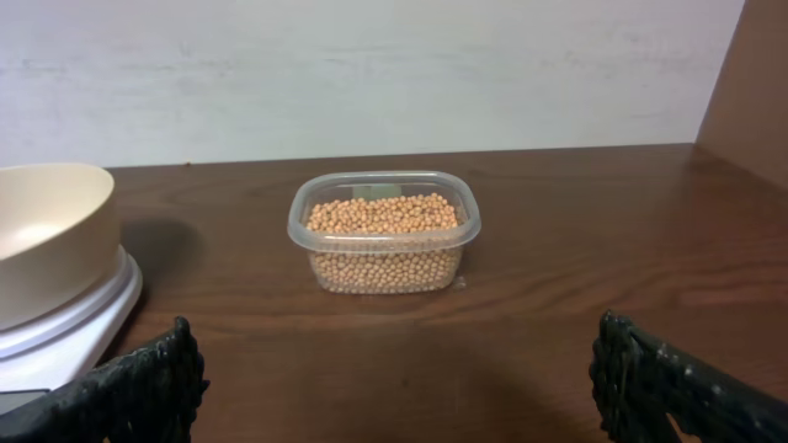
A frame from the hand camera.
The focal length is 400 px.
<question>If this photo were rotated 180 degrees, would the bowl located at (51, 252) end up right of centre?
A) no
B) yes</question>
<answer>B)</answer>
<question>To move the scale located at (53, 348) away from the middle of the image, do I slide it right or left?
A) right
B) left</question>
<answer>B)</answer>
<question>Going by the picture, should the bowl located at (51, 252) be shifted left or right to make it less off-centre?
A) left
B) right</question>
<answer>B)</answer>
